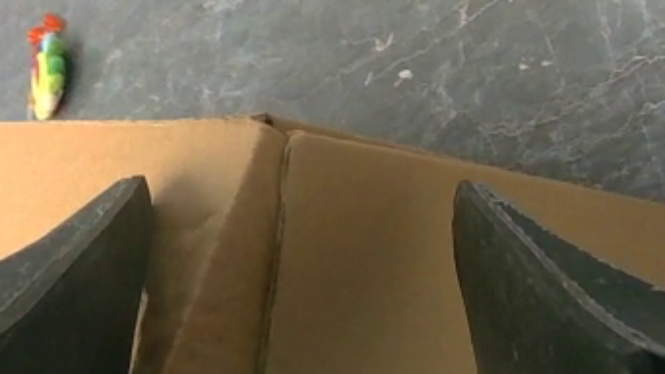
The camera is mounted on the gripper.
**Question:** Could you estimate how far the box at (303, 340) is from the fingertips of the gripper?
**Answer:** 2.7 centimeters

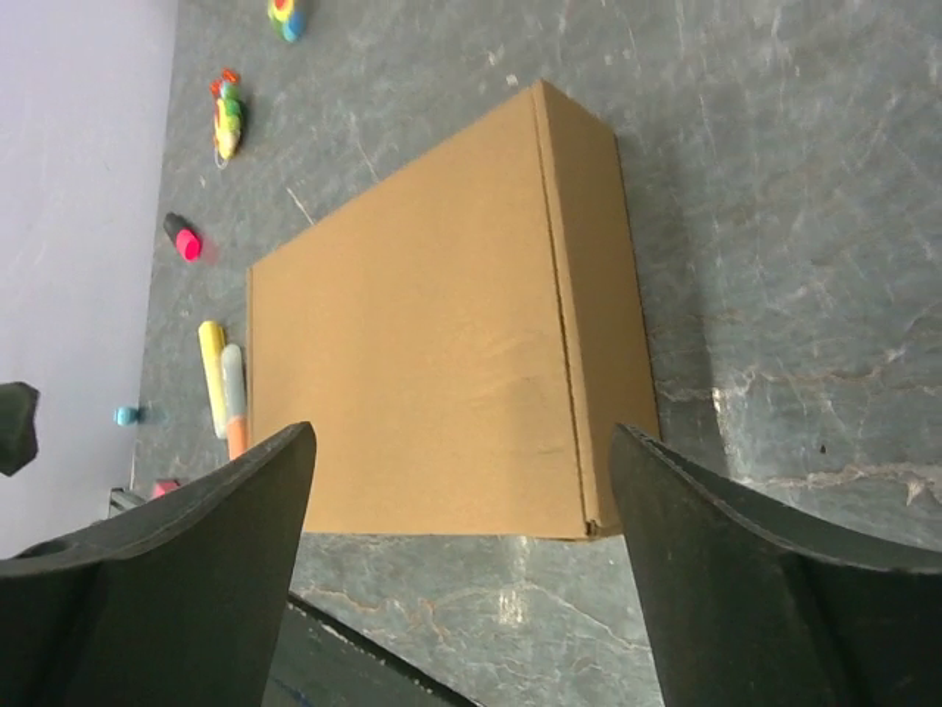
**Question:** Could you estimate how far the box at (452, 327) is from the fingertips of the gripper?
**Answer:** 11.5 centimeters

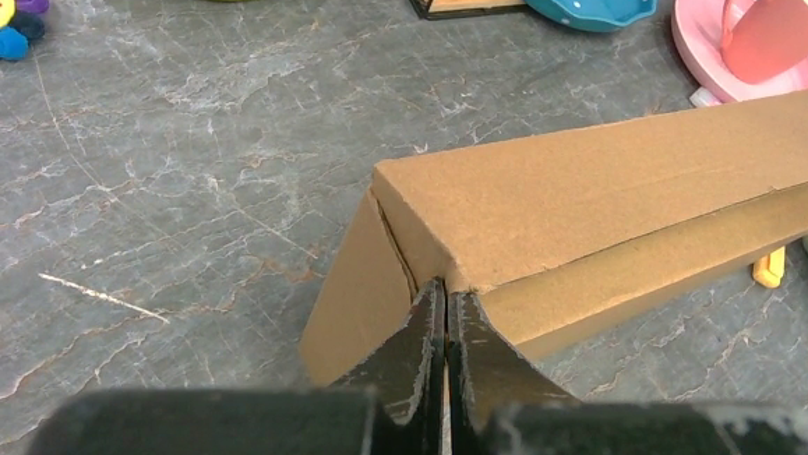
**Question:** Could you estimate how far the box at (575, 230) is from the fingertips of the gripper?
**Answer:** 4.2 centimeters

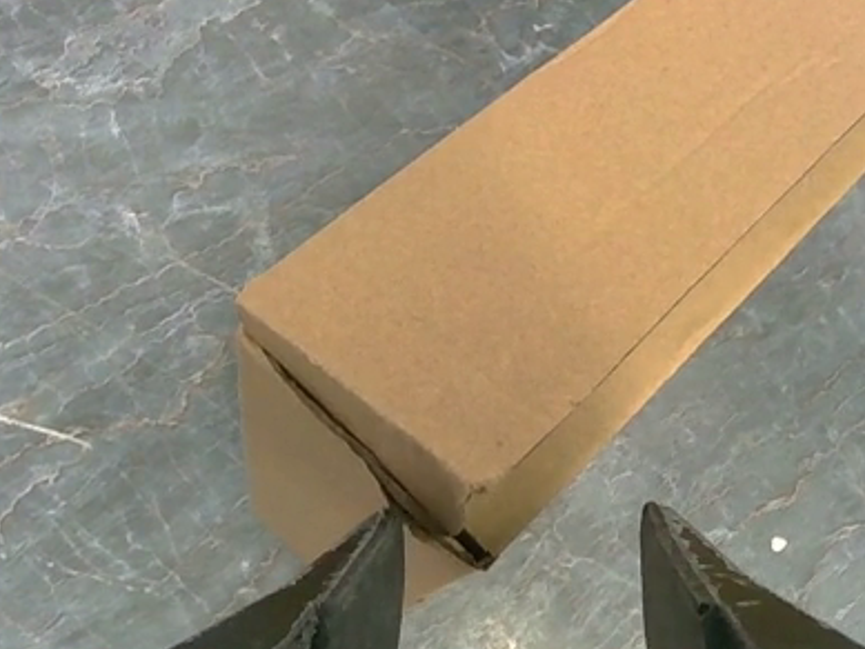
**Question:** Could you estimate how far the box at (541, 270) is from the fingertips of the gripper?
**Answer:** 4.4 centimeters

